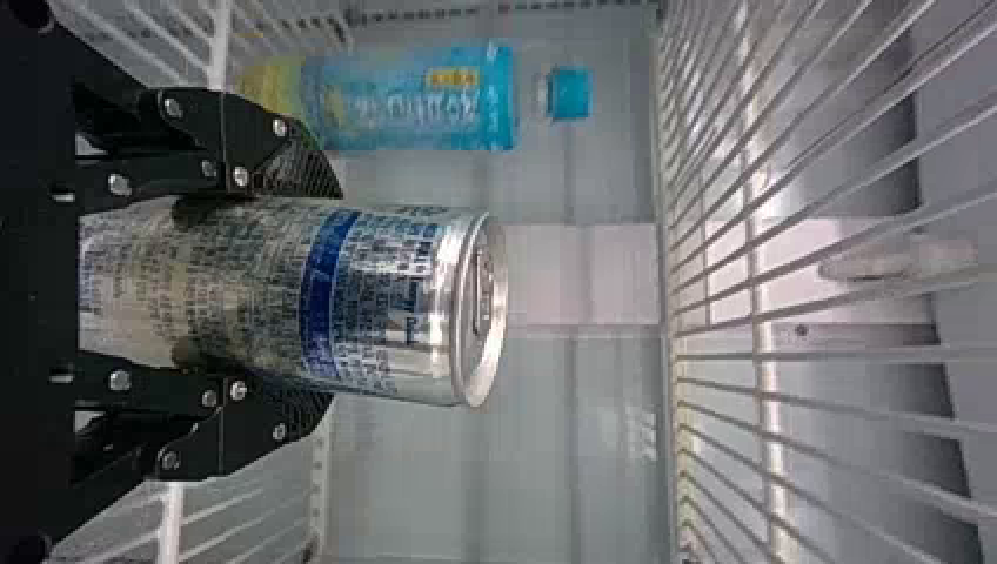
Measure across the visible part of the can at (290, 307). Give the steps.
Actual size: about 4.9 cm
Edges: (286, 382), (298, 197)
Size in the image = sqrt((298 - 286)^2 + (382 - 197)^2) = 185 px
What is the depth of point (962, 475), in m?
0.37
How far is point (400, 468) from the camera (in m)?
0.42
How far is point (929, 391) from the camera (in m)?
0.38
